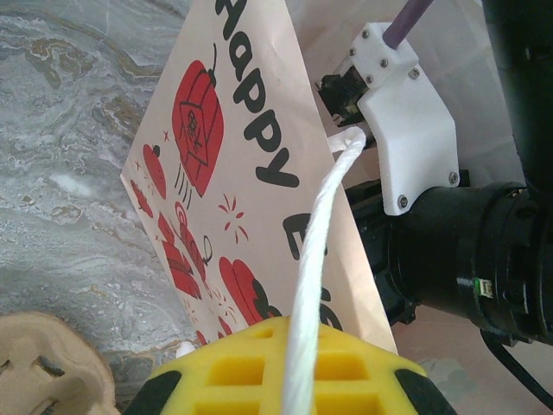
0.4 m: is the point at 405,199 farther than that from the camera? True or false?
false

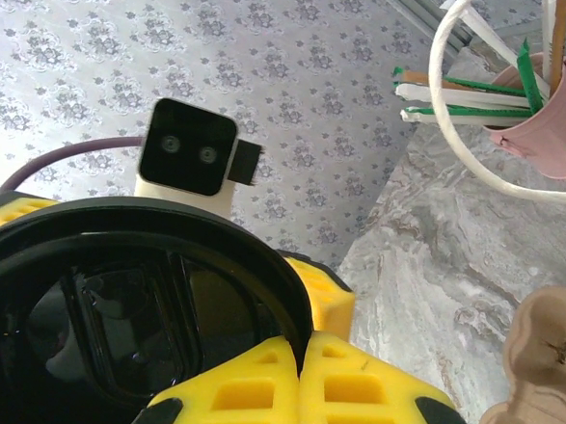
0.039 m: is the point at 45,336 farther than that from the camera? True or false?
true

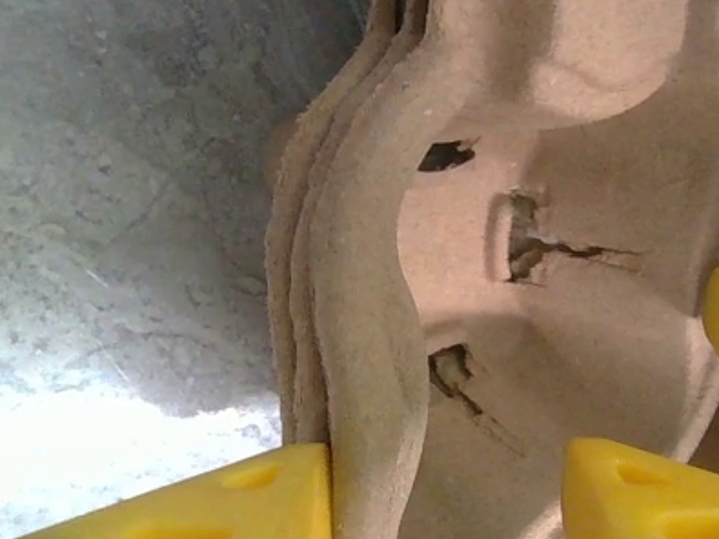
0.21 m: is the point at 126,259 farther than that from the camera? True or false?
false

